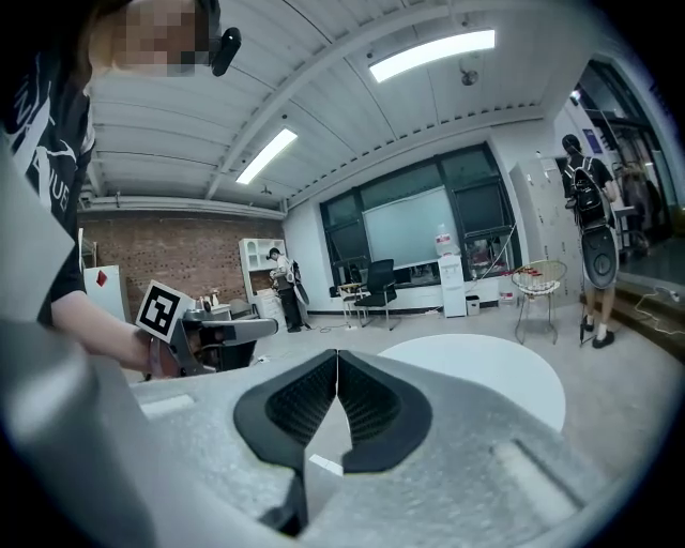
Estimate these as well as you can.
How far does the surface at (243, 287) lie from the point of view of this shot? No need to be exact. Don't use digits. Three hundred two centimetres
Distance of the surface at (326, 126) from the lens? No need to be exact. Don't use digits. One hundred seventy-seven centimetres
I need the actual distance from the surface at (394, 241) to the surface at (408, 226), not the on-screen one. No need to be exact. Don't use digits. Thirty-eight centimetres
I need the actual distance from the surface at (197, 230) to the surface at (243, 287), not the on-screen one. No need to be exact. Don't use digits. One hundred forty-two centimetres
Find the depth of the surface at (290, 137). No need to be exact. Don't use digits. One hundred forty-seven centimetres
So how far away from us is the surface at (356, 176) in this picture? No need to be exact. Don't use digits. Two hundred eighty-one centimetres
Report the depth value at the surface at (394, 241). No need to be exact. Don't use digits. Two hundred ninety-two centimetres
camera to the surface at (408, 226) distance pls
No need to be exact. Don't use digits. Two hundred seventy-five centimetres
